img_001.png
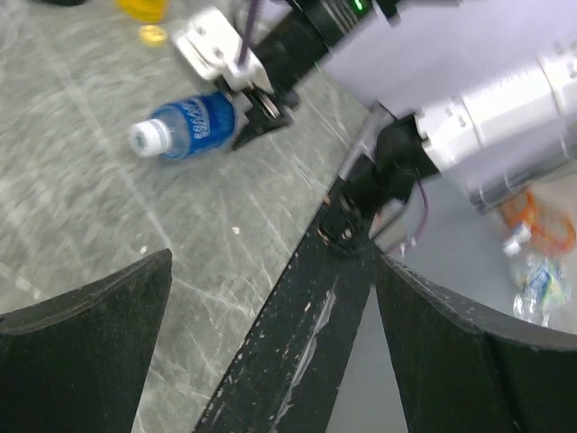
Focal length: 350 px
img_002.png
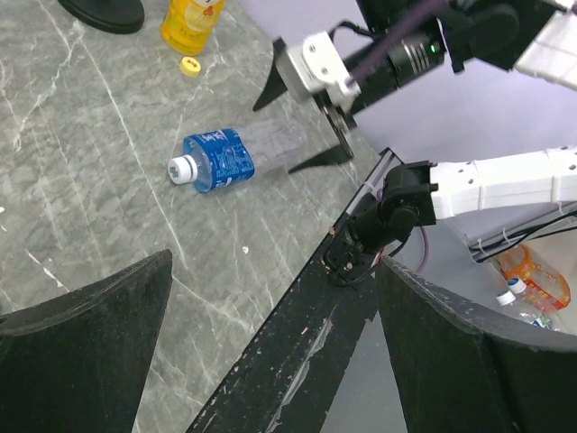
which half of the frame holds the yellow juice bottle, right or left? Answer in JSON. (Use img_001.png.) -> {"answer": "left"}
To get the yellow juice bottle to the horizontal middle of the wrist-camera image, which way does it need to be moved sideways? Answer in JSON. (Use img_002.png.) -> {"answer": "right"}
